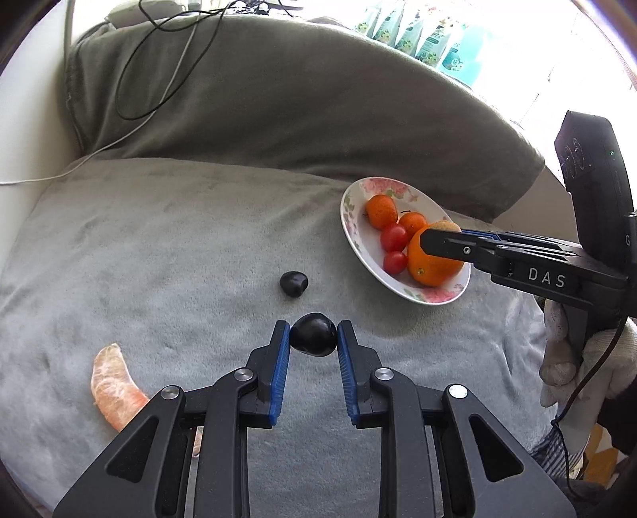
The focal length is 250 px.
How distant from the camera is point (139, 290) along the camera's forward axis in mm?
174

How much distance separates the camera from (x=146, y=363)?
5.75 inches

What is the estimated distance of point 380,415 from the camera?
0.205ft

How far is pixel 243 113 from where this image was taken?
10.00 inches

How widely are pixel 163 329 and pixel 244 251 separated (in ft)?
0.337

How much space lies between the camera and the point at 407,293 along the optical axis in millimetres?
214

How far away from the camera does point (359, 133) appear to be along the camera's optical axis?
0.290 meters

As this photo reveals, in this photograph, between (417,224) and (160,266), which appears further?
(417,224)

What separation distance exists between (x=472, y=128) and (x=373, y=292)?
283mm

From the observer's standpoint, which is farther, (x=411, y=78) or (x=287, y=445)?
(x=411, y=78)

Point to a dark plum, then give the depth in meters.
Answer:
[313, 334], 0.110 meters

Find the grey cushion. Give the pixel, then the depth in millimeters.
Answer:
[159, 247], 200 millimeters

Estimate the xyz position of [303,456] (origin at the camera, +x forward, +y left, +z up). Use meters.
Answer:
(0.139, 0.008, -0.140)

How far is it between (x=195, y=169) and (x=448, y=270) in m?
0.308

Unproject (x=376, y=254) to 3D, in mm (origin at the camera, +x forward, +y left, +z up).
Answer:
(255, -67, 11)

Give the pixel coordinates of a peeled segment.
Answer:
(114, 387)

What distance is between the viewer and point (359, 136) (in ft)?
0.960

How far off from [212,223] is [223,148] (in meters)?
0.138

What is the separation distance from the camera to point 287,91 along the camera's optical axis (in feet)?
0.772

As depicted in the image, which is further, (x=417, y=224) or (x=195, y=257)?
(x=417, y=224)
